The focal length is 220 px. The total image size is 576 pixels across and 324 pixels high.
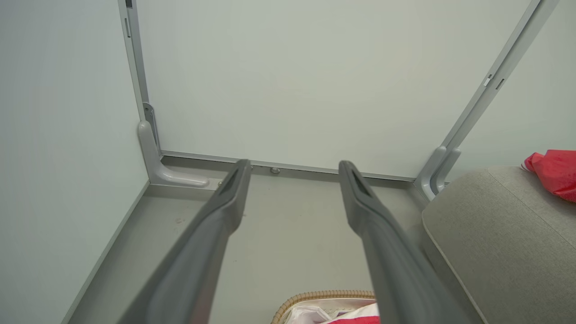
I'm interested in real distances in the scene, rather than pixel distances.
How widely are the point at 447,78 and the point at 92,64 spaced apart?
2.786 ft

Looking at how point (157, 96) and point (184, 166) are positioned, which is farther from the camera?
point (184, 166)

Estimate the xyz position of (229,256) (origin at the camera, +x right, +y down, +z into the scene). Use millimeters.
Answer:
(-151, 263, 557)

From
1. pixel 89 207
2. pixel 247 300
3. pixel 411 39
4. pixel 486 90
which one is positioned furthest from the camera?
pixel 486 90

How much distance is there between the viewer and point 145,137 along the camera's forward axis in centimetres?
51.6

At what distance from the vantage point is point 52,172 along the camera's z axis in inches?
11.18

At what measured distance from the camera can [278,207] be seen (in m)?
0.720

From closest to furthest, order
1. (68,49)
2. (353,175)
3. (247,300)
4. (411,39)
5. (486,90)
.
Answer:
(353,175)
(68,49)
(247,300)
(411,39)
(486,90)

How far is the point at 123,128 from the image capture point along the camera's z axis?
442 mm

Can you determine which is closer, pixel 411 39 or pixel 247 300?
pixel 247 300

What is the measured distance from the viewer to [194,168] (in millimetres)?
782

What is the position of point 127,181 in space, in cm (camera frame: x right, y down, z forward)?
(-36.7, 6.1, 48.7)

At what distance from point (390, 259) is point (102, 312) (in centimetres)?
60.3

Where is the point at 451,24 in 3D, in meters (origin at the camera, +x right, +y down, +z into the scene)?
(0.426, -0.341, 0.551)

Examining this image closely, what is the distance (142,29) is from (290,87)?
1.261 feet

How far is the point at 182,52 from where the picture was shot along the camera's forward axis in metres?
0.540

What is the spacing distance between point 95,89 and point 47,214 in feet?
0.666

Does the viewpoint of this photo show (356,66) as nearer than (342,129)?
Yes

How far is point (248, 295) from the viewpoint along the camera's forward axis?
0.495 m

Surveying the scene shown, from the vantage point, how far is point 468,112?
0.718 m

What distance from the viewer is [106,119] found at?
0.388 meters

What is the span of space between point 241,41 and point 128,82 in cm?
27.1

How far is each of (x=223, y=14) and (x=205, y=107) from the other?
0.813 feet
